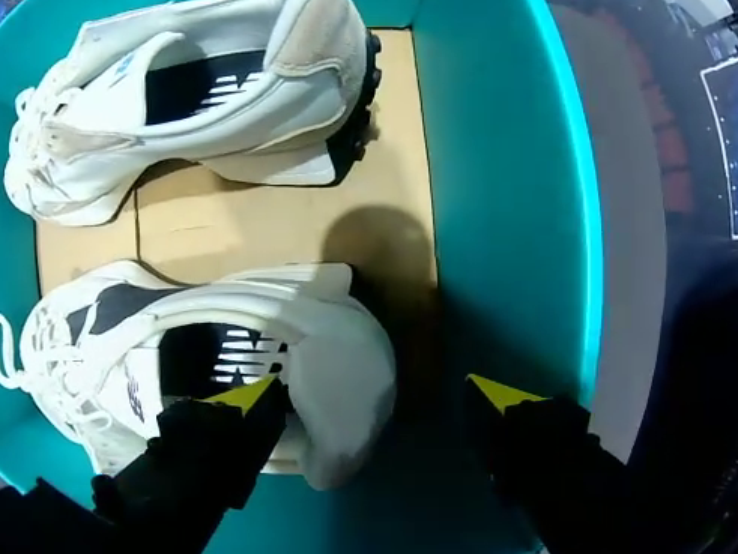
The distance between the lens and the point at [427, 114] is 18.2 cm.
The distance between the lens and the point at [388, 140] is 19.1 cm.
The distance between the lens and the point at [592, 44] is 20.3 cm.
